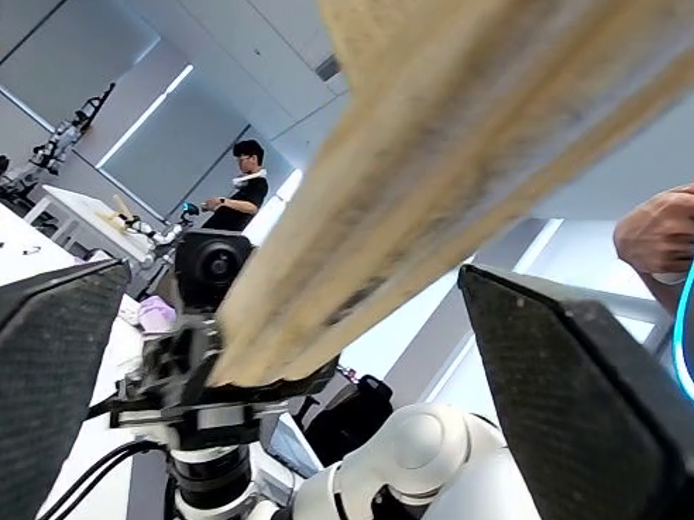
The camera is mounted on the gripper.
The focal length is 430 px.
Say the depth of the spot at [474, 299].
I'd estimate 9.1 centimetres.
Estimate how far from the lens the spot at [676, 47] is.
The spot at [676, 47] sits about 7.5 centimetres away.
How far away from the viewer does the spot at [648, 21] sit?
Approximately 7.1 centimetres.
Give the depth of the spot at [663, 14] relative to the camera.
Somewhere near 7.0 centimetres.
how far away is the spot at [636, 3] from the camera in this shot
About 7.1 centimetres.
